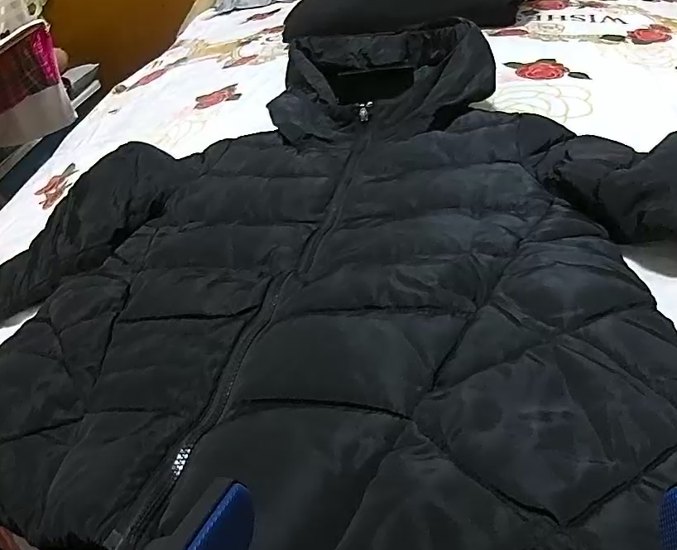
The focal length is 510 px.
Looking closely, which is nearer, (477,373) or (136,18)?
(477,373)

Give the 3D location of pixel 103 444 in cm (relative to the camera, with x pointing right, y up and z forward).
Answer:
(-13.8, -8.8, 25.6)

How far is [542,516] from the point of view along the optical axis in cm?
16.2

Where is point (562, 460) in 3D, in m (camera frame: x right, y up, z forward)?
(0.087, -0.073, 0.177)

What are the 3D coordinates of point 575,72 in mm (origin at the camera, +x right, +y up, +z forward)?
(354, 335, 702)

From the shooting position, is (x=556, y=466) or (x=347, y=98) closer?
(x=556, y=466)

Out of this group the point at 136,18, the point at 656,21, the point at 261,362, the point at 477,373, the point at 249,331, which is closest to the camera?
the point at 477,373

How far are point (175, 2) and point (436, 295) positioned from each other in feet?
5.545

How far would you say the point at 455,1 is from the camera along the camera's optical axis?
93.4 centimetres

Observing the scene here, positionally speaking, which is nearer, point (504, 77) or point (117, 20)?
point (504, 77)

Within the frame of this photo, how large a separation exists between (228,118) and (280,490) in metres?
0.726

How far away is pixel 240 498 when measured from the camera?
109mm

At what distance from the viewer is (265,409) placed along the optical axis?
24.6 cm

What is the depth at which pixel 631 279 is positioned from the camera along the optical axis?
10.67 inches

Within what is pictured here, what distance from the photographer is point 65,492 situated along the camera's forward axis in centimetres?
22.7

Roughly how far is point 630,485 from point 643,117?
0.574m

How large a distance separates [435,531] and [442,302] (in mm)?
145

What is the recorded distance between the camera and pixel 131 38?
162.9cm

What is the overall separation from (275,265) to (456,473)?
0.236 meters

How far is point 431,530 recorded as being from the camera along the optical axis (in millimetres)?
170

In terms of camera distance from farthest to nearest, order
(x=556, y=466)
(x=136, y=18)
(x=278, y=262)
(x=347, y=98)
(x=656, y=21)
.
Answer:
1. (x=136, y=18)
2. (x=656, y=21)
3. (x=347, y=98)
4. (x=278, y=262)
5. (x=556, y=466)

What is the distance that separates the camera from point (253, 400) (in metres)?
0.256

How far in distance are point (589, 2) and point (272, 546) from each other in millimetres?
1339
